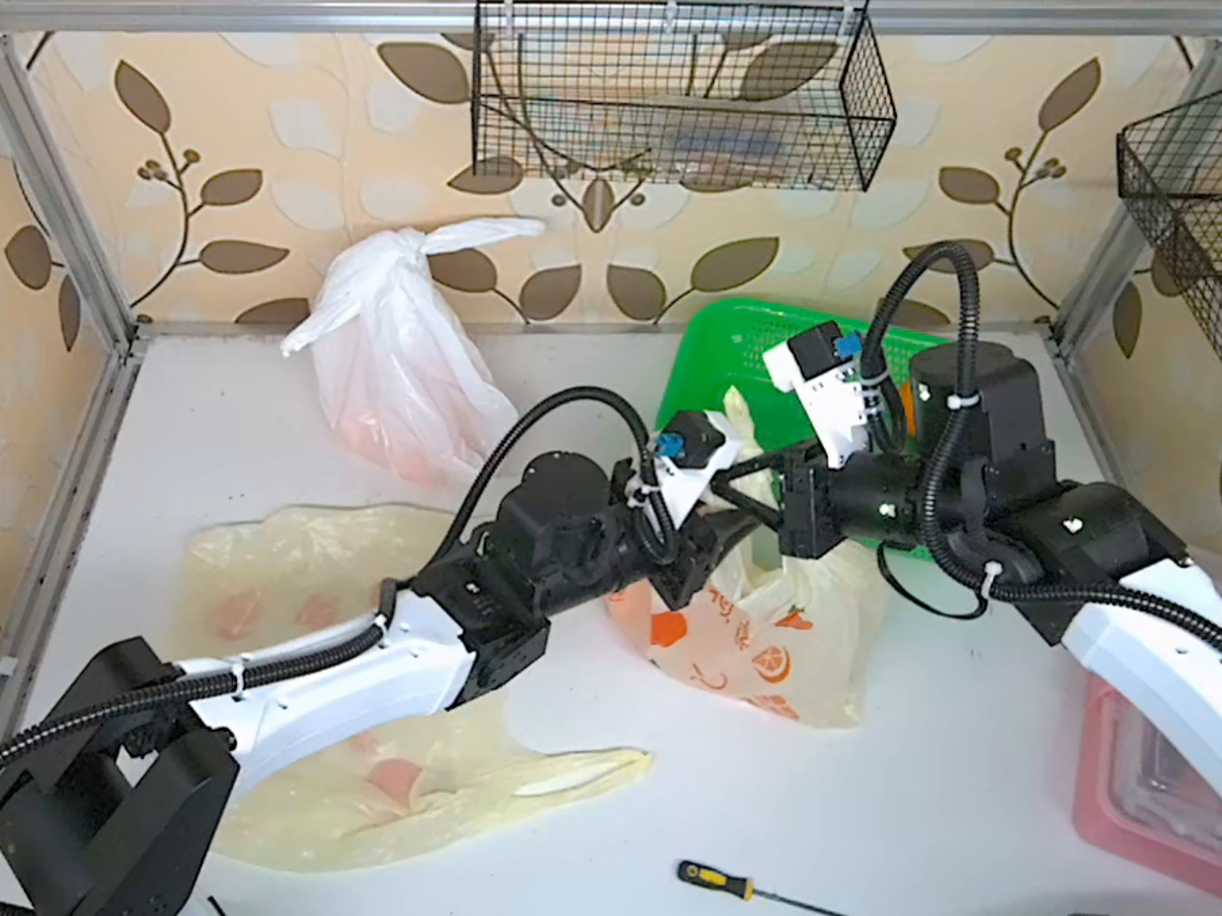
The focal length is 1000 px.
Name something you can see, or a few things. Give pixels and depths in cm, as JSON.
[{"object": "white plastic bag", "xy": [411, 392], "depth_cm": 100.2}, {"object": "yellow black screwdriver", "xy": [710, 877], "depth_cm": 82.0}, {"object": "pink plastic box", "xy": [1130, 801], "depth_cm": 78.6}]
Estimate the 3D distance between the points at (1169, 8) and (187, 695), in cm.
101.9
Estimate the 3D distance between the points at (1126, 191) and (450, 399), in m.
0.660
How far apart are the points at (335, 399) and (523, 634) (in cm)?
51.1
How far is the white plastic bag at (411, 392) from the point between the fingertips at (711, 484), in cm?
37.9
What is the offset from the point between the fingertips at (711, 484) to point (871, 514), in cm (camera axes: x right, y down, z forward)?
8.3, 1.3, -10.2
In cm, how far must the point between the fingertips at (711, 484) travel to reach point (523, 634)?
19.3
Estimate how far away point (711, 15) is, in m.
0.922
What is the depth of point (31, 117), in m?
1.026
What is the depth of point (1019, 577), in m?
0.525
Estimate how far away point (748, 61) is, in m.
0.973
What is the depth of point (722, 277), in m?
1.209
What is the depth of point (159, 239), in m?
1.160
